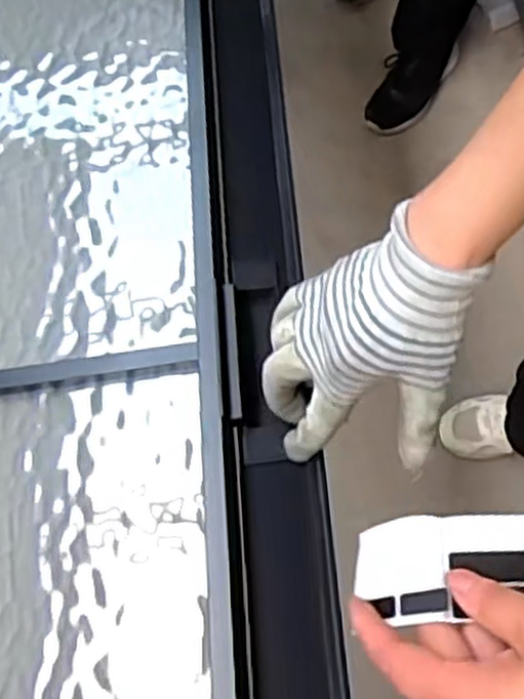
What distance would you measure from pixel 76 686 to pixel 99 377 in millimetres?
162

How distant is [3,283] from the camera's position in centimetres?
53.4

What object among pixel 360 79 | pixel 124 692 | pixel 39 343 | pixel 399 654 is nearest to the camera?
pixel 399 654

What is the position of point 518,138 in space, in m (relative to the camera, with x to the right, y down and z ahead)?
(0.128, -0.105, 0.354)

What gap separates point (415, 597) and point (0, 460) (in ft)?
0.865

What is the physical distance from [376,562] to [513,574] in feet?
0.214

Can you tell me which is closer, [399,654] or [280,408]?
[399,654]

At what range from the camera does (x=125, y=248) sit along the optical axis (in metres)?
0.525

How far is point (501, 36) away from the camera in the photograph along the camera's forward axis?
150.1 cm

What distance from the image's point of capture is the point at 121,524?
0.470 m

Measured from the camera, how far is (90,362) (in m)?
0.490

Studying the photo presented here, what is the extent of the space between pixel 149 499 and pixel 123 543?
26 millimetres

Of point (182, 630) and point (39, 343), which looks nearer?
point (182, 630)

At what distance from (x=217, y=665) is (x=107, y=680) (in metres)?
0.057

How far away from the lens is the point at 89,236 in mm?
532

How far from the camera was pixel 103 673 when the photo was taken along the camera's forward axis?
448 mm

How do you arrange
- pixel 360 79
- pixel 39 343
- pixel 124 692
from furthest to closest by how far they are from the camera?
pixel 360 79, pixel 39 343, pixel 124 692

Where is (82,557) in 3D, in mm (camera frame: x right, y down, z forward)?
(-95, 111, 468)

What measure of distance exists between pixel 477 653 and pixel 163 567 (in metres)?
0.186

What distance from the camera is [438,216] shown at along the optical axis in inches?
14.80

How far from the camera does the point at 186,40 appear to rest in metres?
0.597

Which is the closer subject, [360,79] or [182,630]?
[182,630]

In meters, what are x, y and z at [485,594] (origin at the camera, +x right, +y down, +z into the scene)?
(0.100, 0.105, 0.343)
